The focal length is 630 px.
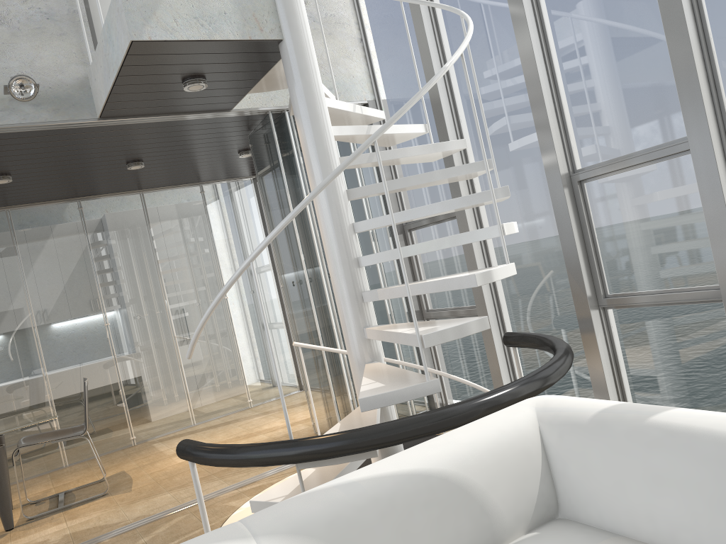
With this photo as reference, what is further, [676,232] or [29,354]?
[29,354]

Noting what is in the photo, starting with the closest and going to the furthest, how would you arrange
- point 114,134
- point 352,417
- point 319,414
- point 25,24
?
1. point 352,417
2. point 25,24
3. point 114,134
4. point 319,414

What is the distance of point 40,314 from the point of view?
6406 millimetres

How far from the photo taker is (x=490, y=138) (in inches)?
171

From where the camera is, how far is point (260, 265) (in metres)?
7.63

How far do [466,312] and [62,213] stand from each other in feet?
14.4

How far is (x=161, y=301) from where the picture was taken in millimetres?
7016

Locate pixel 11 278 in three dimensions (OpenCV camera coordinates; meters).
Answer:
(-3.52, 0.06, 6.31)

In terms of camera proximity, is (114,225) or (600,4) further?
(114,225)

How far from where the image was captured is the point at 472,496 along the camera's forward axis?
1.99m

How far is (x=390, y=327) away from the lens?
329cm

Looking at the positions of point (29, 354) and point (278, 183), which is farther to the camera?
point (29, 354)

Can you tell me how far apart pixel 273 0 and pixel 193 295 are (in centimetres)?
429

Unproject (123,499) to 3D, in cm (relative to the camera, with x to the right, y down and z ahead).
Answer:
(-182, 174, 479)

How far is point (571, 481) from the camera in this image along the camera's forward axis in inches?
82.4

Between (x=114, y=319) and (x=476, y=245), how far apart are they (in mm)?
4148

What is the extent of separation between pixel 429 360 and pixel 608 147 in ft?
8.05

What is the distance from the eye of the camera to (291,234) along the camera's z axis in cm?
501

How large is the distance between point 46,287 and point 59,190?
1.06m

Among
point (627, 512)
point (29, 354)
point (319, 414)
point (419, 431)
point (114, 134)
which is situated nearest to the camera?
point (627, 512)

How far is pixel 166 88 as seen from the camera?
12.9 feet

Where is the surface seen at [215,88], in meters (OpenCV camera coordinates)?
(-0.97, -1.21, 4.12)

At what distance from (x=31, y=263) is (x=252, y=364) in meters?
2.59
